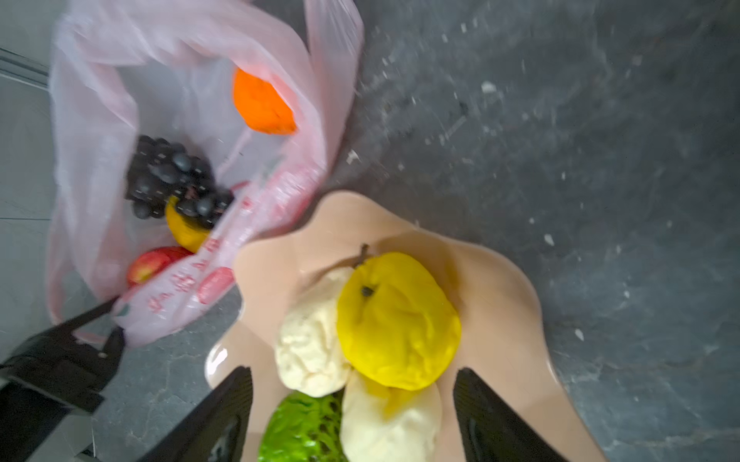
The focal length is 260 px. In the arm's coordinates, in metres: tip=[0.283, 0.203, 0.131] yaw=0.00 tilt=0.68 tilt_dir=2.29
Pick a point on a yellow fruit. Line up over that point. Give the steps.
Yellow fruit: at (397, 315)
Where the gripper would land: (385, 344)
Offset right in the picture ~ 0.004 m
Offset up in the picture ~ 0.012 m
Picture right, in the arm's axes = (cos(yaw), sin(yaw)) = (cos(0.00), sin(0.00)) = (1.000, 0.000)
Picture up, in the arm's axes = (-sin(yaw), cos(yaw)) = (0.000, 1.000)
Move = offset right * picture right + offset up * picture up = 0.004 * (1.000, 0.000) + 0.012 * (0.000, 1.000) = (0.004, 0.012) m
New position = tip + move = (0.283, 0.203) + (0.004, 0.012) = (0.287, 0.215) m
Distance to move = sqrt(0.004**2 + 0.012**2) = 0.013 m
Already lined up (within 0.02 m)? 0.013 < 0.02, so yes
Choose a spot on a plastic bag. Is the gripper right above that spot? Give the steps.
Plastic bag: at (114, 41)
Where the gripper would land: (385, 344)
Offset right in the picture ~ -0.244 m
Offset up in the picture ~ 0.210 m
Picture right, in the arm's axes = (cos(yaw), sin(yaw)) = (cos(0.00), sin(0.00)) = (1.000, 0.000)
Picture up, in the arm's axes = (-sin(yaw), cos(yaw)) = (0.000, 1.000)
Move = offset right * picture right + offset up * picture up = -0.244 * (1.000, 0.000) + 0.210 * (0.000, 1.000) = (-0.244, 0.210) m
New position = tip + move = (0.283, 0.203) + (-0.244, 0.210) = (0.039, 0.413) m
Distance to move = sqrt((-0.244)**2 + 0.210**2) = 0.322 m
Lined up (within 0.02 m)? 0.322 >= 0.02, so no
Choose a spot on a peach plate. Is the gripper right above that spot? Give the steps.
Peach plate: at (489, 291)
Where the gripper would land: (385, 344)
Offset right in the picture ~ 0.045 m
Offset up in the picture ~ 0.022 m
Picture right, in the arm's axes = (cos(yaw), sin(yaw)) = (cos(0.00), sin(0.00)) = (1.000, 0.000)
Picture up, in the arm's axes = (-sin(yaw), cos(yaw)) = (0.000, 1.000)
Move = offset right * picture right + offset up * picture up = 0.045 * (1.000, 0.000) + 0.022 * (0.000, 1.000) = (0.045, 0.022) m
New position = tip + move = (0.283, 0.203) + (0.045, 0.022) = (0.328, 0.225) m
Distance to move = sqrt(0.045**2 + 0.022**2) = 0.050 m
Lined up (within 0.02 m)? 0.050 >= 0.02, so no
